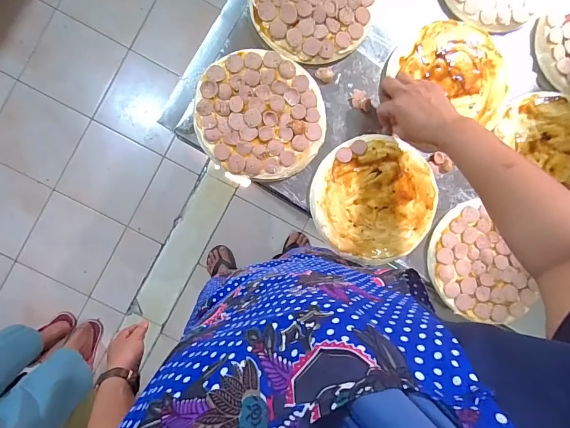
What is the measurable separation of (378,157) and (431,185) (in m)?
0.099

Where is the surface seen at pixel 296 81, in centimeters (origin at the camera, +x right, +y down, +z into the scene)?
(1.9, -21.0, 54.4)

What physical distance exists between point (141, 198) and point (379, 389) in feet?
4.449

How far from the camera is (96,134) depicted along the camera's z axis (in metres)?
1.357

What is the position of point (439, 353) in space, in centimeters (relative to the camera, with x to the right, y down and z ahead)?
(8.5, 7.6, 18.8)

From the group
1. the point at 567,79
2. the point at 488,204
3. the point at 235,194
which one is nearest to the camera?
the point at 488,204

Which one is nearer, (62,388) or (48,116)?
(62,388)

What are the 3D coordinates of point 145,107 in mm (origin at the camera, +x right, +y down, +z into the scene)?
(-557, -428, 1368)

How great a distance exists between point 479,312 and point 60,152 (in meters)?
1.509

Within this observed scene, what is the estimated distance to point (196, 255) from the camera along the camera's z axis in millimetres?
1362

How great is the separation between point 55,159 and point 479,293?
1.511 meters

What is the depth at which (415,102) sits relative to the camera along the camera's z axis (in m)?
0.468

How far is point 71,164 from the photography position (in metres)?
1.369

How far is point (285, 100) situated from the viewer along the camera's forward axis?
1.780 feet

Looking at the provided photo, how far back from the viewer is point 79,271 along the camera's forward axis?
1338 mm

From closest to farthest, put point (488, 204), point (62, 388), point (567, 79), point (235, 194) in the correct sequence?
point (488, 204)
point (567, 79)
point (62, 388)
point (235, 194)

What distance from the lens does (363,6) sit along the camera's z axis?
55.0 centimetres

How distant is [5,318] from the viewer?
1.310 m

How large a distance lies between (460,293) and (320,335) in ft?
1.502

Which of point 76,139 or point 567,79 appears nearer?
point 567,79

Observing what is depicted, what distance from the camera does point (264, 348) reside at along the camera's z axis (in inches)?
7.93

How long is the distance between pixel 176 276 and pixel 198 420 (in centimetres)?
125.7

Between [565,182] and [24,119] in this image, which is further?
[24,119]
